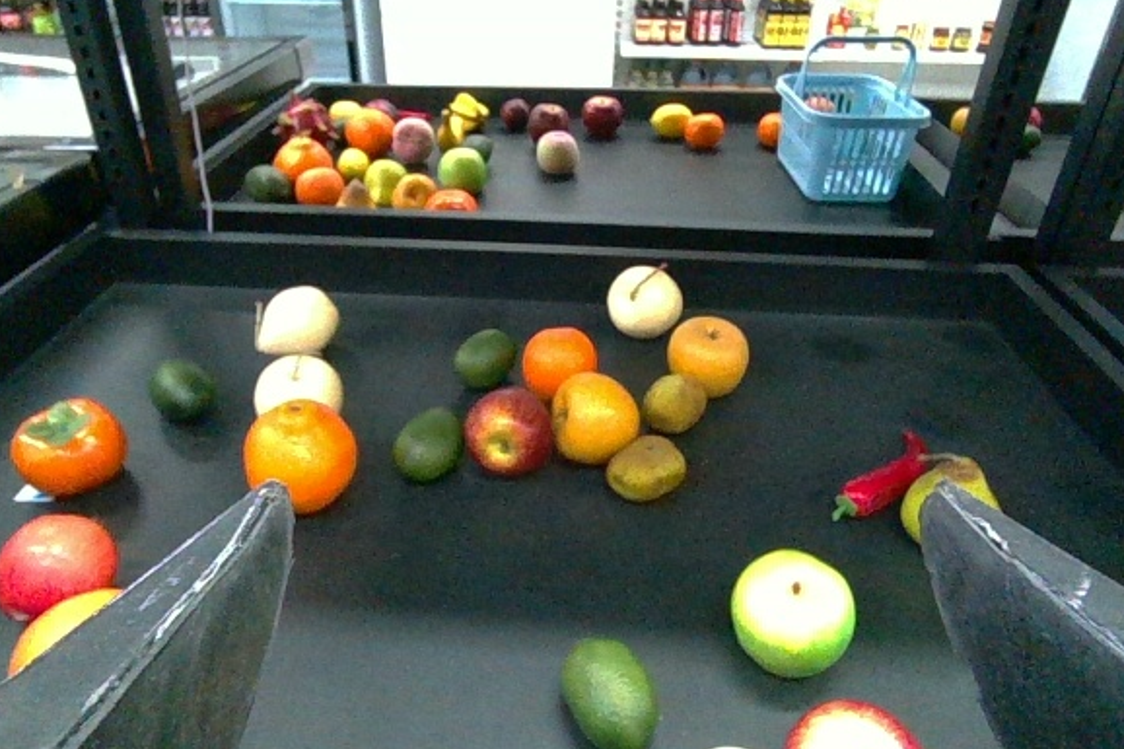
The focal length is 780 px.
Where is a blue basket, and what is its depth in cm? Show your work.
Pixel: (844, 154)
Edge pixels: (782, 119), (928, 119)
Span in pixels = 928 - 782 = 146 px
True span ≈ 26.5 cm
Depth = focal length × true span / span in pixels = 780 × 26.5 / 146 = 141.6 cm
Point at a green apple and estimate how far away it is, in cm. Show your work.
Pixel: (794, 609)
Edge pixels: (750, 655), (835, 570)
Span in pixels = √((835 - 750)² + (655 - 570)²) = 120 px
True span ≈ 8.6 cm
Depth = focal length × true span / span in pixels = 780 × 8.6 / 120 = 55.9 cm
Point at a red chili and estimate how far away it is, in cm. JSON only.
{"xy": [876, 489], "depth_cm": 68.7}
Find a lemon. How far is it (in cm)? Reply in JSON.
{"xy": [667, 119], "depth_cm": 170.2}
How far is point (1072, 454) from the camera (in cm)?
76.9
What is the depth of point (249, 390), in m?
0.848
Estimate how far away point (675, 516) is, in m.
0.688
